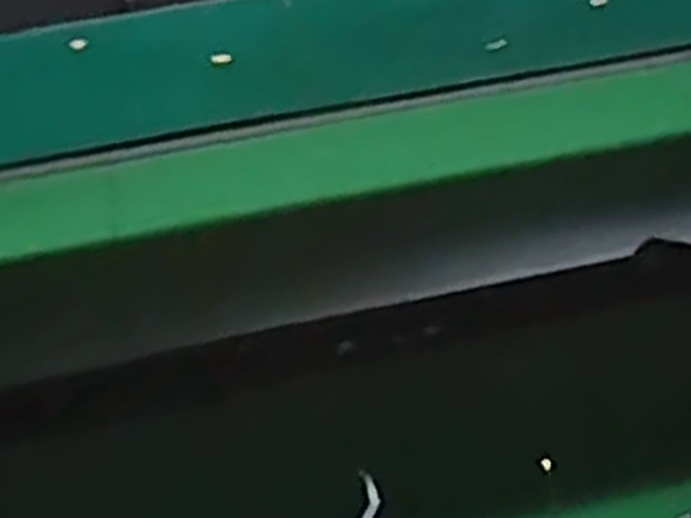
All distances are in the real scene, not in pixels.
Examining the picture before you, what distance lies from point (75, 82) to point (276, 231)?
1.353 ft

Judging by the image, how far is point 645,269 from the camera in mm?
754

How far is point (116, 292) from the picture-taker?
0.87 m

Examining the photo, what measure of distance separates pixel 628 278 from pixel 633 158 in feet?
0.72

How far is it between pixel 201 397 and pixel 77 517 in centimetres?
11.5

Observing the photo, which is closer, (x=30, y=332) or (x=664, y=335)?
(x=664, y=335)

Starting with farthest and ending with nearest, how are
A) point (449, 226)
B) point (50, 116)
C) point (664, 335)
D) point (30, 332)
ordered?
point (50, 116) > point (449, 226) > point (30, 332) > point (664, 335)

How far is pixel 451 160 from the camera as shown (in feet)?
3.14

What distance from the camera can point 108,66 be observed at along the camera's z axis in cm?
122.2

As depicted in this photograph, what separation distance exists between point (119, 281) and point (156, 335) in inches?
2.06

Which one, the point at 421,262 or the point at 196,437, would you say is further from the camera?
the point at 421,262

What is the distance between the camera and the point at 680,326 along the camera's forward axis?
29.48 inches

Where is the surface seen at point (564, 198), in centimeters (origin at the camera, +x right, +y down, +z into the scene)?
(18.8, -5.2, 94.9)

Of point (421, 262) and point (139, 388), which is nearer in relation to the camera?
point (139, 388)

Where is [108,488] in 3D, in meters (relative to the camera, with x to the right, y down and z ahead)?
(-0.160, 0.155, 0.759)

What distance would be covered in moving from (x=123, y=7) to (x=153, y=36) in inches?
3.10

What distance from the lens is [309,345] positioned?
73.7cm

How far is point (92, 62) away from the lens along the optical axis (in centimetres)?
123.1

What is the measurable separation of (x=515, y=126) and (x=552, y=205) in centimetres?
8.2

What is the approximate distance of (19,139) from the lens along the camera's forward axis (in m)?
1.13

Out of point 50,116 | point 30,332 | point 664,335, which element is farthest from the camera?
point 50,116

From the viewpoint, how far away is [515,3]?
1189mm

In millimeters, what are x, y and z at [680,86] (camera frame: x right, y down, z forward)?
(307, -158, 1011)
